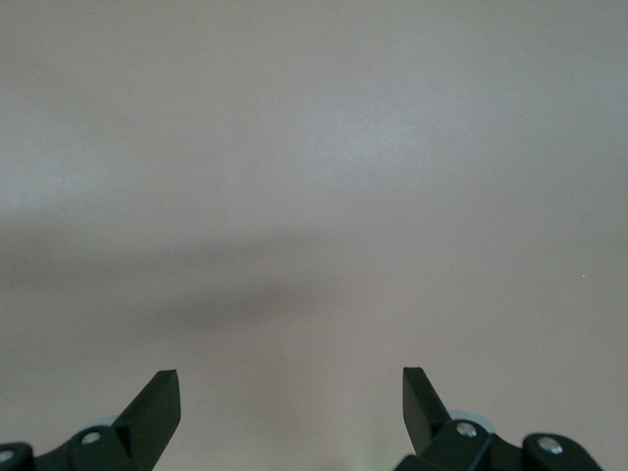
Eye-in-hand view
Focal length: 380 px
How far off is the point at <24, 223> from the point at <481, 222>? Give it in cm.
They're about 75 cm apart.
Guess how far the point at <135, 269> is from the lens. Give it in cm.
Approximately 63 cm.
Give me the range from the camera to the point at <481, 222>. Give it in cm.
Depth: 61 cm.
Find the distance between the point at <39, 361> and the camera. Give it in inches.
26 in.
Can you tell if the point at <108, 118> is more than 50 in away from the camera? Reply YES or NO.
NO
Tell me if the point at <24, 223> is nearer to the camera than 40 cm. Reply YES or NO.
NO
